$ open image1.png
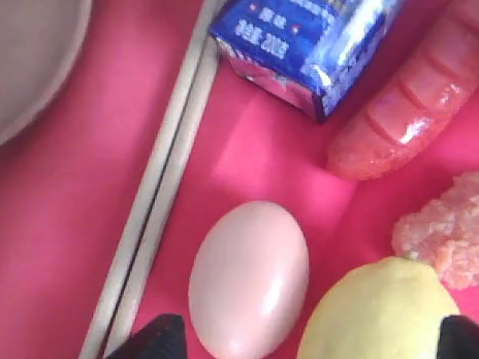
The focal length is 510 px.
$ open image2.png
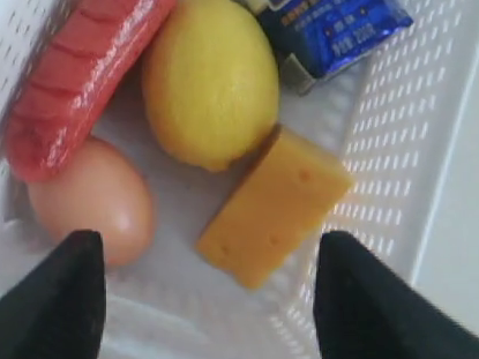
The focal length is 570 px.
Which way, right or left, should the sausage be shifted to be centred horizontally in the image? right
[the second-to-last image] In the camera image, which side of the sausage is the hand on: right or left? left
